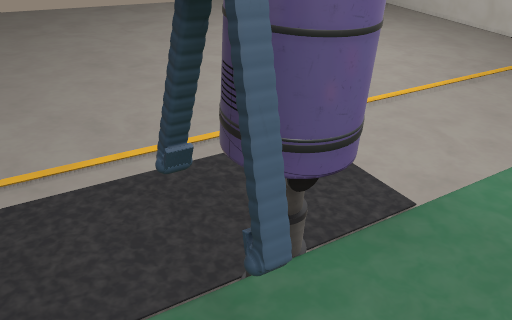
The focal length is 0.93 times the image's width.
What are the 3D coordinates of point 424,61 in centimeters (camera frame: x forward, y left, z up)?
(457.3, -162.1, 94.7)

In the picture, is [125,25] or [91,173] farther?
[125,25]

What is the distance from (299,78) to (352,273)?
12.69 inches

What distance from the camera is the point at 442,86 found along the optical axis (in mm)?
3973

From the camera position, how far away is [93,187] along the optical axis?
2315mm

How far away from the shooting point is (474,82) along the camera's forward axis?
4118 millimetres

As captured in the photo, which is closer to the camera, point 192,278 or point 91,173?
point 192,278

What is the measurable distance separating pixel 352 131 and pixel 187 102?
41.8cm

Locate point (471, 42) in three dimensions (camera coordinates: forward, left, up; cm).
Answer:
(533.6, -241.9, 131.9)

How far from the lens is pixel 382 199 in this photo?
2386mm

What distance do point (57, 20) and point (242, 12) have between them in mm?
5258

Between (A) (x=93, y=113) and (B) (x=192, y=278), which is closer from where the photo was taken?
(B) (x=192, y=278)

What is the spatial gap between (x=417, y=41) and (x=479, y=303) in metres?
5.038

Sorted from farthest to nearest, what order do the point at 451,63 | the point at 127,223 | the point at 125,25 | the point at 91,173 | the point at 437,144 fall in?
the point at 125,25, the point at 451,63, the point at 437,144, the point at 91,173, the point at 127,223

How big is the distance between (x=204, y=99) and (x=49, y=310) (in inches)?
79.91

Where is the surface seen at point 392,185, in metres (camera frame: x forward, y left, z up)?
(2.534, -0.727, -0.136)

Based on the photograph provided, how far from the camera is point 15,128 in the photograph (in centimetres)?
282.6

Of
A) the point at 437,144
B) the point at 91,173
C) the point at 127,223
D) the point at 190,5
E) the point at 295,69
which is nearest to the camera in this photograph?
the point at 190,5

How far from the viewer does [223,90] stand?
90.1cm

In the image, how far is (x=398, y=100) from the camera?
362.7cm

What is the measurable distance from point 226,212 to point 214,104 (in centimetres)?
130.2

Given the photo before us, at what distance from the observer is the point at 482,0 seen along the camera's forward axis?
5.846 meters

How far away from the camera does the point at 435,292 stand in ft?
2.144
